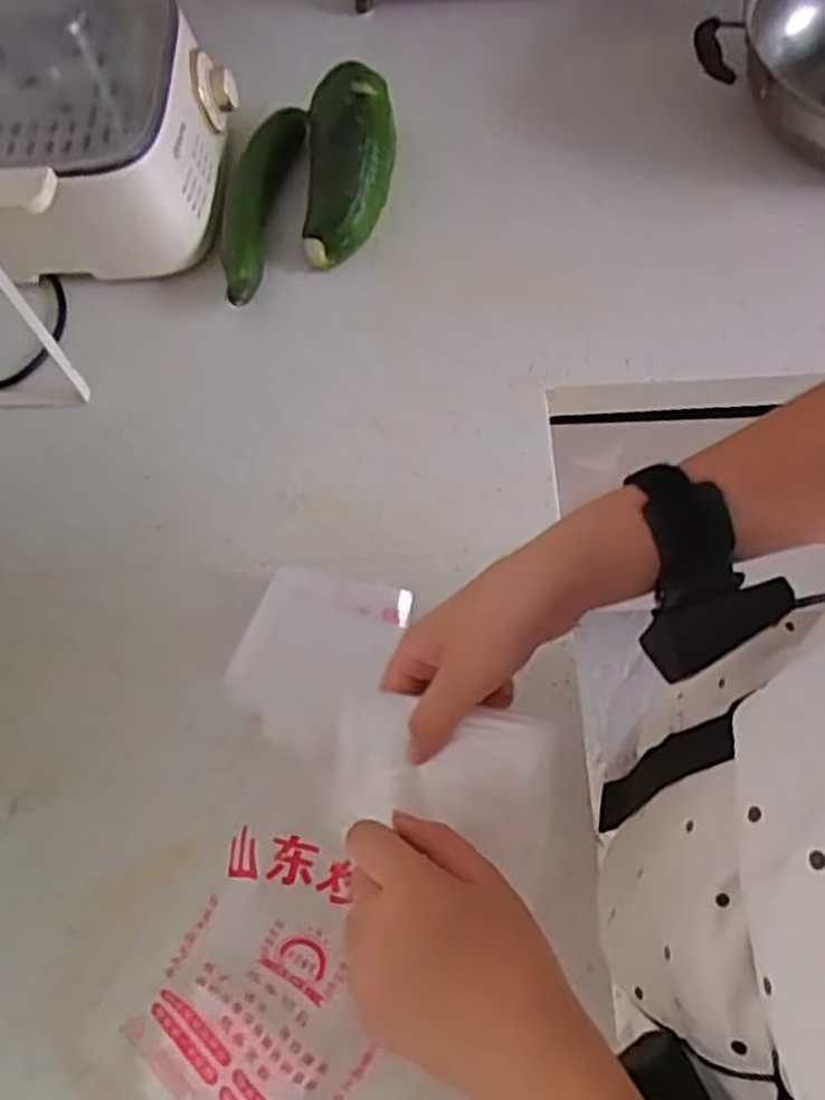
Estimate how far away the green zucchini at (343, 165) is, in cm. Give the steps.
Endpoints: (351, 61), (339, 265)
Real span ≈ 17.3 cm
Apparent span = √((351 − 339)² + (265 − 61)²) = 204 px
Focal length ≈ 800 px
Distance = focal length × real span / apparent span = 800 × 17.3 / 204 = 67.8 cm
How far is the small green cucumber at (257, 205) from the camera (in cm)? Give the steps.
Endpoints: (289, 107), (228, 301)
Real span ≈ 17.4 cm
Apparent span = √((289 − 228)² + (301 − 107)²) = 203 px
Distance = focal length × real span / apparent span = 800 × 17.4 / 203 = 68.6 cm
